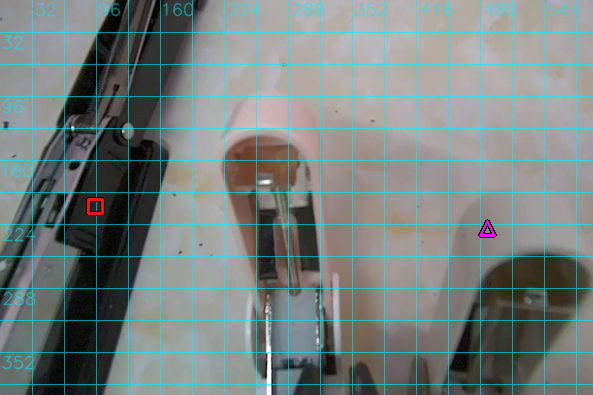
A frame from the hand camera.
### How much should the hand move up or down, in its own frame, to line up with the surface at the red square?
Up: 2.7 cm

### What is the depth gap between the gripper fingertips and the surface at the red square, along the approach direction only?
4.4 cm

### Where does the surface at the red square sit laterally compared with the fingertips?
Left: 8.1 cm

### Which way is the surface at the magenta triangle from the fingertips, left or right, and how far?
Right: 2.9 cm

